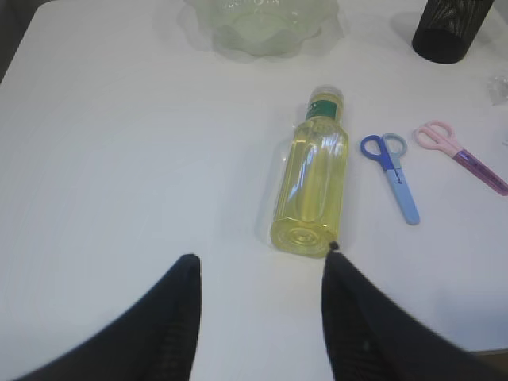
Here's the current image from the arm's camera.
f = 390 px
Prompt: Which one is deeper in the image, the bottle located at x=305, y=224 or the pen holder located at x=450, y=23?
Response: The pen holder.

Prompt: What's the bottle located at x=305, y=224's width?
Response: 58 mm.

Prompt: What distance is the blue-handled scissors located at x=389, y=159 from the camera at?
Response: 451 mm.

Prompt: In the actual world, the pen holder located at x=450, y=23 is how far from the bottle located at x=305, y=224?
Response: 379 mm.

